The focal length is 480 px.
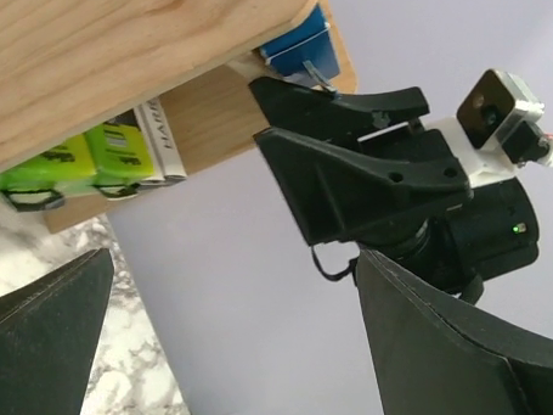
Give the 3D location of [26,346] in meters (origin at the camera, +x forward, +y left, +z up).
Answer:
(0.093, 0.050, -0.028)

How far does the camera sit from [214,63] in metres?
0.223

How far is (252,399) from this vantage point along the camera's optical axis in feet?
2.961

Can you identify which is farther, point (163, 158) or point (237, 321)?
point (237, 321)

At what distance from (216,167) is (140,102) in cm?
61.1

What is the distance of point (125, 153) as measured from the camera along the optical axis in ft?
1.364

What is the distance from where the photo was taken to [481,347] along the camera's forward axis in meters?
0.075

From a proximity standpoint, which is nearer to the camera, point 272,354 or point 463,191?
point 463,191

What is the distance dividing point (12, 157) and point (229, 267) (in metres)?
0.640

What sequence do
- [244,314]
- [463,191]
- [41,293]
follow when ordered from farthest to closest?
[244,314] → [463,191] → [41,293]

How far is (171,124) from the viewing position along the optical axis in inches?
24.57

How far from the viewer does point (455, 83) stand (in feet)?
2.497

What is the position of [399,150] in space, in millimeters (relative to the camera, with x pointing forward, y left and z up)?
(314, -80, 37)

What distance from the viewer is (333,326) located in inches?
33.75

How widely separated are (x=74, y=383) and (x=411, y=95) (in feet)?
0.906

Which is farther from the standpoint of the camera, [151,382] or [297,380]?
[297,380]

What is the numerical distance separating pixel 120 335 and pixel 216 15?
2.129 feet

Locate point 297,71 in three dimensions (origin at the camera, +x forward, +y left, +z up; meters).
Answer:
(0.276, -0.012, 0.079)

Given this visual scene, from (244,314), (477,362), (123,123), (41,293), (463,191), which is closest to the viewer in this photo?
(477,362)

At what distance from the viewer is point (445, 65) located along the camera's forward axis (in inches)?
29.91

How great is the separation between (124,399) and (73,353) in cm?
66.4

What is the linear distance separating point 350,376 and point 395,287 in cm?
81.6

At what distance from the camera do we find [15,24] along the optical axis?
0.772 feet
